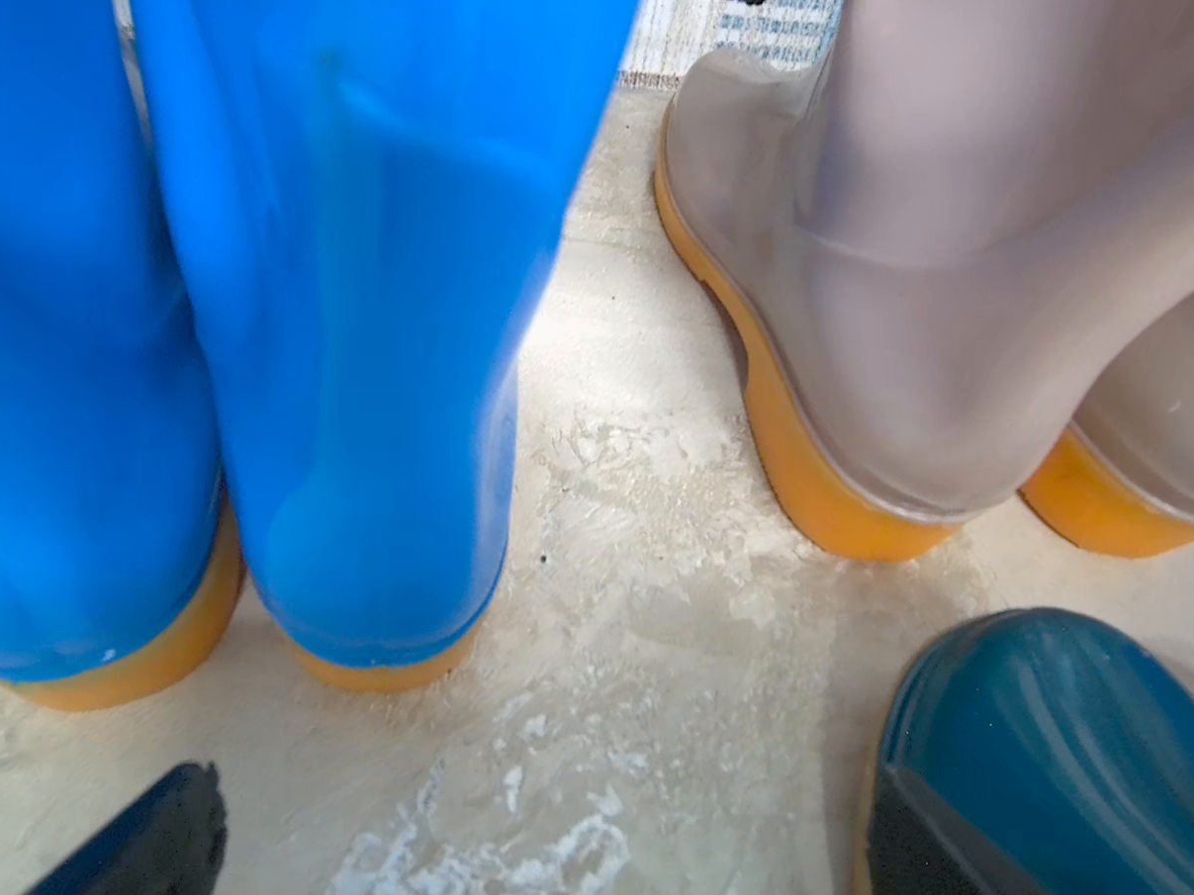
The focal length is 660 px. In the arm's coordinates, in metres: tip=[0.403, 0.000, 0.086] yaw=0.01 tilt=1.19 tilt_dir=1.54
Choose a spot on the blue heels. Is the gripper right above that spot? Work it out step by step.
Blue heels: at (205, 611)
Where the gripper would land: (513, 888)
Gap right in the image ≈ -0.077 m
Gap up in the image ≈ 0.050 m
Image right, in the arm's axes = (cos(yaw), sin(yaw)) = (cos(0.01), sin(0.01)) = (1.000, 0.010)
Image up, in the arm's axes = (-sin(yaw), cos(yaw)) = (-0.010, 1.000)
Move = gap right × image right + gap up × image up = -0.077 × (1.000, 0.010) + 0.050 × (-0.010, 1.000) = (-0.077, 0.049) m
Target = tip + move = (0.403, 0.000) + (-0.077, 0.049) = (0.326, 0.049) m
Length of the move = √((-0.077)² + 0.049²) = 0.091 m
Lined up (within 0.02 m)? 0.091 ≥ 0.02, so no
